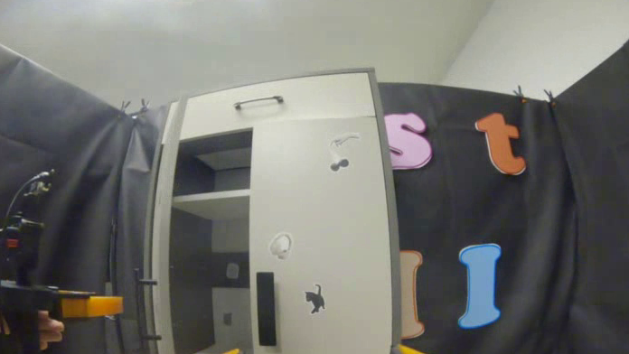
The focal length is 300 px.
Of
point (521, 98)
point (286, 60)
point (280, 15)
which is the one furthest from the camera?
point (286, 60)

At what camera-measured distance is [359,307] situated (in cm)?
45.6

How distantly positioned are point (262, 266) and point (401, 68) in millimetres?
2796

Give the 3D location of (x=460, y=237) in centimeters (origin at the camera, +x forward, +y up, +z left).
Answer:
(84.9, -20.8, -48.2)

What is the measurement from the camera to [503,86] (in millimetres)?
1621

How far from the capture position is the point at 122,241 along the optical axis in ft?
2.964

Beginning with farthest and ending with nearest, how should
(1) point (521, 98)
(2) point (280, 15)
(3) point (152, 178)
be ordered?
(2) point (280, 15)
(1) point (521, 98)
(3) point (152, 178)

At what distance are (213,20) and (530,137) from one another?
7.486ft

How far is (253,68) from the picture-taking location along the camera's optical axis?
2.554 meters

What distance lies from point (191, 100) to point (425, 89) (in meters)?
0.873

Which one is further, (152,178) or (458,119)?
(458,119)

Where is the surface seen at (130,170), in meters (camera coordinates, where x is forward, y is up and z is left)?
(0.996, 0.066, 0.726)

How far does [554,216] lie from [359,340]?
3.062 ft

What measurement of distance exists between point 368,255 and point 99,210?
0.984 meters

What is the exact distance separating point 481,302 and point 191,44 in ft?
9.022

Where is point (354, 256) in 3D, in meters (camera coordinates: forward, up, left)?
(0.492, -0.159, -0.072)

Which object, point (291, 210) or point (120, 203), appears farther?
point (120, 203)

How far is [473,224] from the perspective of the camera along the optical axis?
0.860m

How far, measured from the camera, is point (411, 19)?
6.731 ft

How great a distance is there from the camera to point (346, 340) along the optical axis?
433 millimetres

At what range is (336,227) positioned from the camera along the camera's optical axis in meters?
0.515

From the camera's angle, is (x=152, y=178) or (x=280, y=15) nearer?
(x=152, y=178)

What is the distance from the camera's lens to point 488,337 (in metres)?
0.714
